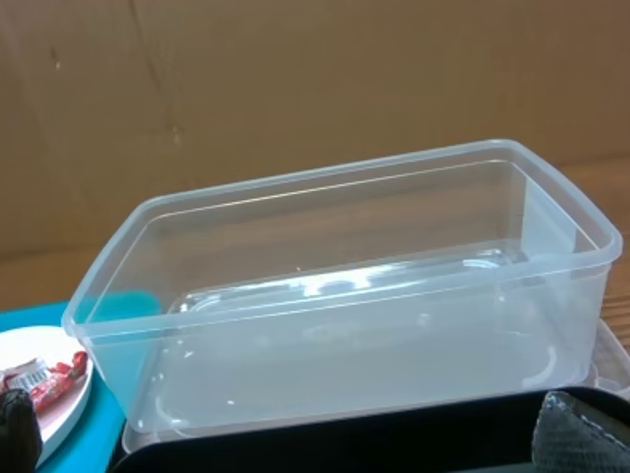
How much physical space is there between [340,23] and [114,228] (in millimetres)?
366

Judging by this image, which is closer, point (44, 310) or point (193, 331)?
point (193, 331)

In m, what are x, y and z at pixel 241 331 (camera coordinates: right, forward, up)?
(-0.039, 0.275, -0.050)

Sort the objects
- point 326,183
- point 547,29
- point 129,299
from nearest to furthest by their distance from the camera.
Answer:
point 129,299, point 326,183, point 547,29

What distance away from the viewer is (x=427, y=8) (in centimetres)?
53.4

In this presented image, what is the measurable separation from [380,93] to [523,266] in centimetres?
34.7

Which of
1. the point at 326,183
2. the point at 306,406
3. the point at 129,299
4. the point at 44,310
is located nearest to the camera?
the point at 306,406

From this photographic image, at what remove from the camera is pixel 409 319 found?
281mm

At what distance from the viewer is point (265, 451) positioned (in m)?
0.280

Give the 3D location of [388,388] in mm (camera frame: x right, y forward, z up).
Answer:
(44, 320, -92)

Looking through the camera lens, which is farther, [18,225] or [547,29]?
[18,225]

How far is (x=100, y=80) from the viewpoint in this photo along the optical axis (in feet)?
1.825

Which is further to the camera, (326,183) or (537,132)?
(537,132)

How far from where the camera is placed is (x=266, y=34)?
539 millimetres

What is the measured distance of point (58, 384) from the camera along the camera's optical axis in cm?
37.2

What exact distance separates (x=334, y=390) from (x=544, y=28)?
1.466ft

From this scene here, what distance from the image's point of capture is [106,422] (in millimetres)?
360

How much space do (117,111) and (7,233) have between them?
0.233 m

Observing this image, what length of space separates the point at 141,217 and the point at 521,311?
0.291 meters

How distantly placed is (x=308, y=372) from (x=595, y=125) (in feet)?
1.571

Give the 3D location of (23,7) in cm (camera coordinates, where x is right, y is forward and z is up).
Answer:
(-30.4, 51.8, 23.9)

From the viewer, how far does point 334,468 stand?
0.934 ft

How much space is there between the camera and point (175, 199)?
0.430m
